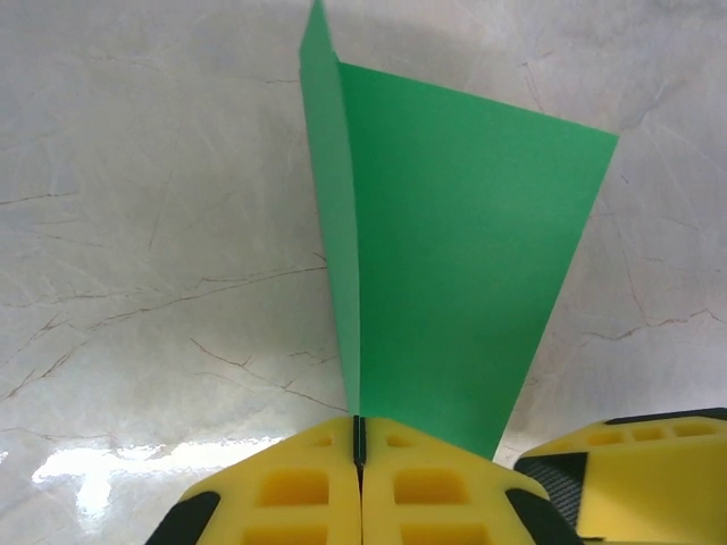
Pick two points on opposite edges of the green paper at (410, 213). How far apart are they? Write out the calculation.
Real size ≈ 9.6 cm
Endpoints: (345, 381), (458, 92)
Size in pixels = √((458 − 345)² + (381 − 92)²) = 310 px
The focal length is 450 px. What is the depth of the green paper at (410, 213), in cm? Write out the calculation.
Distance from the camera = focal length × real size / size in pixels = 450 × 9.6 / 310 = 13.9 cm
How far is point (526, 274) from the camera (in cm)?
15.7
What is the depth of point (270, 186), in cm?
12.5
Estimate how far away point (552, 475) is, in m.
0.13
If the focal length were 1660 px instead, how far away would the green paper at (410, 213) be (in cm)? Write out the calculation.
Distance from the camera = focal length × real size / size in pixels = 1660 × 9.6 / 310 = 51.4 cm
